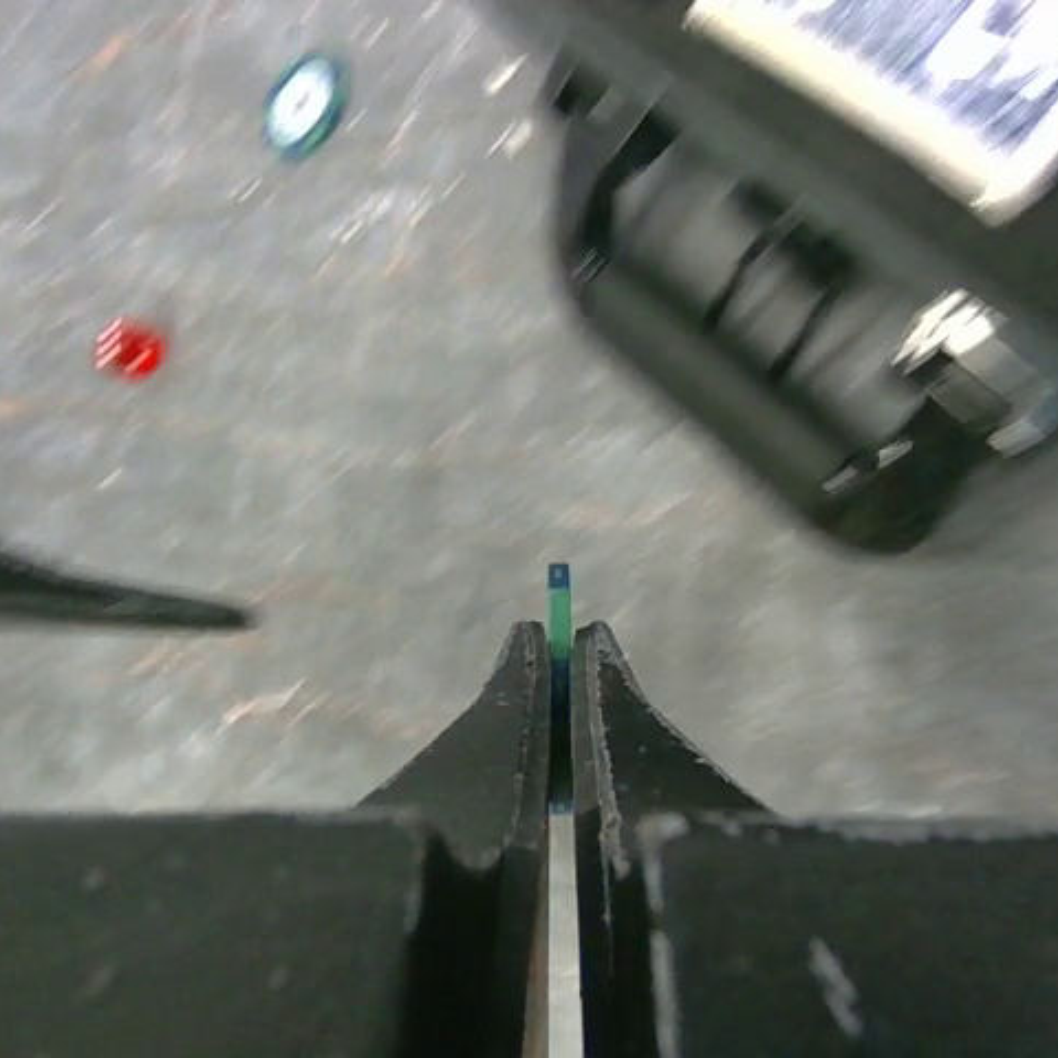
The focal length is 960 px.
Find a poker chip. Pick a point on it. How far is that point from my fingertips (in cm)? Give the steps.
Where the fingertips would meet: at (565, 639), depth ≈ 15.0 cm
Poker chip: at (303, 109), depth ≈ 36.1 cm
Ahead = object depth - fingertip depth = 36.1 - 15.0 = 21.1 cm
Right of the fingertips ≈ -10.2 cm
Down from the fingertips ≈ -17.8 cm
Total distance = √(ahead² + right² + down²) = √(21.1² + (-10.2)² + (-17.8)²) = 29.4 cm
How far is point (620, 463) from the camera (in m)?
0.279
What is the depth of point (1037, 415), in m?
0.180
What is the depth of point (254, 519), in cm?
35.1
